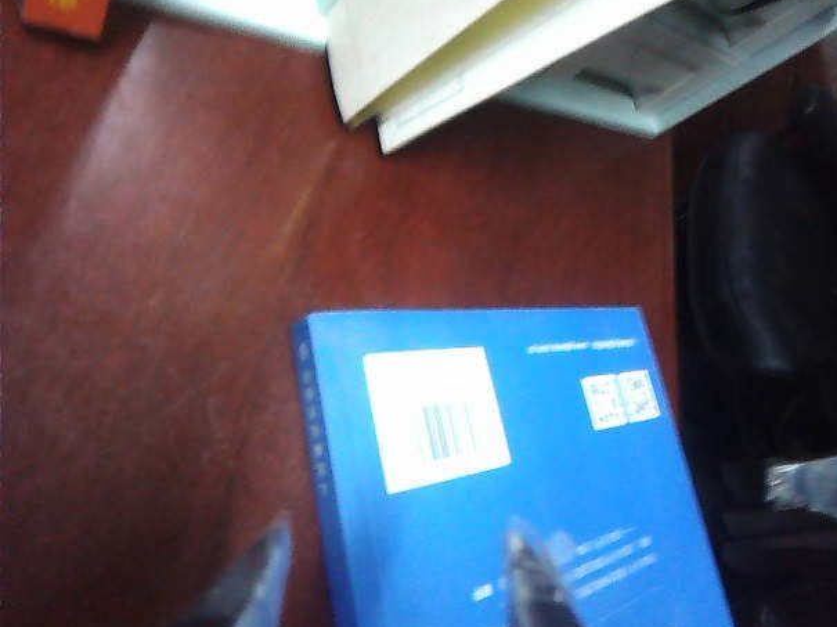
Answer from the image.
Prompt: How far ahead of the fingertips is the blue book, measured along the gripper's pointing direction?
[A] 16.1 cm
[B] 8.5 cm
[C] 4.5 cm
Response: B

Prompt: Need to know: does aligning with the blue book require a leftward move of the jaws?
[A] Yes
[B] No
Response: B

